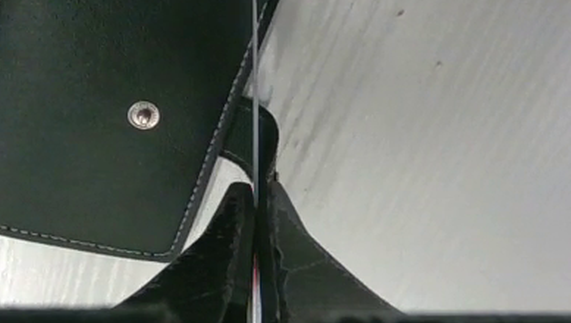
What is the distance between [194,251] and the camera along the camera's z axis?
0.328 ft

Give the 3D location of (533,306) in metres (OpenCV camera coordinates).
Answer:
(0.093, 0.054, 0.244)

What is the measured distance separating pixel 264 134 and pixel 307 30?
3.5 centimetres

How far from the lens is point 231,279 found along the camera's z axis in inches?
3.51

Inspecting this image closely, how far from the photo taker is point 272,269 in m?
0.093

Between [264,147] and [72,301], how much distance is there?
9.5 centimetres

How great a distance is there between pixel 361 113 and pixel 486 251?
0.073m

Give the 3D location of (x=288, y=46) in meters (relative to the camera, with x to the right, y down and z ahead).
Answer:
(0.001, -0.034, 0.188)

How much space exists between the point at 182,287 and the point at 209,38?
0.100m

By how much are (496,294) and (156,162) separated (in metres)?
0.137

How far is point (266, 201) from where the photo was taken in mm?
127

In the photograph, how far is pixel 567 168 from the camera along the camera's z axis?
0.706 feet

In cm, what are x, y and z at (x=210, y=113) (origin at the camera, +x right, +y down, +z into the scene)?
(-2.2, -1.4, 18.3)

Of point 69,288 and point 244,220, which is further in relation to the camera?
point 69,288

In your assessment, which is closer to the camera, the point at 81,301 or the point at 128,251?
the point at 128,251

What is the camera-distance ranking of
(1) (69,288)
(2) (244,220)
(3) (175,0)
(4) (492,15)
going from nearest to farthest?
(2) (244,220) < (3) (175,0) < (4) (492,15) < (1) (69,288)

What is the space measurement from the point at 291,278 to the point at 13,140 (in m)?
0.122

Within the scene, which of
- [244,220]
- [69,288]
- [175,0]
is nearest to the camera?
[244,220]

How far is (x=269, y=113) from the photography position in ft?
0.651

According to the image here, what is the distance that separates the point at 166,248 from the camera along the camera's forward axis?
0.207 meters

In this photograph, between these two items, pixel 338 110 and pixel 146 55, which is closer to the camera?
pixel 146 55

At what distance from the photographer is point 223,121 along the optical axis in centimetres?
18.6

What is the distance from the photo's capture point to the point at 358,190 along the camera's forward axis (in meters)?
0.214
